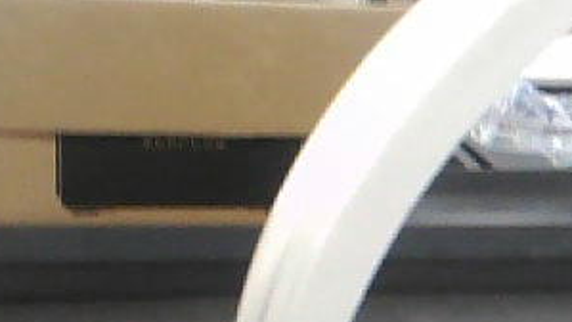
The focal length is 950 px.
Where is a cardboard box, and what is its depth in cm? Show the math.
Position in the image: (161, 89)
Edges: (166, 0), (166, 223)
Size in the image = 223 − 0 = 223 px
Physical size ≈ 21.4 cm
Depth = focal length × physical size / size in the image = 950 × 21.4 / 223 = 91.2 cm
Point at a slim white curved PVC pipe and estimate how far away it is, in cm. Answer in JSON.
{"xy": [463, 41], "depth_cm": 8.9}
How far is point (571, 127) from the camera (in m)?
1.695
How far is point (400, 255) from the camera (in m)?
0.953
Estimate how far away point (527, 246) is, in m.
0.969
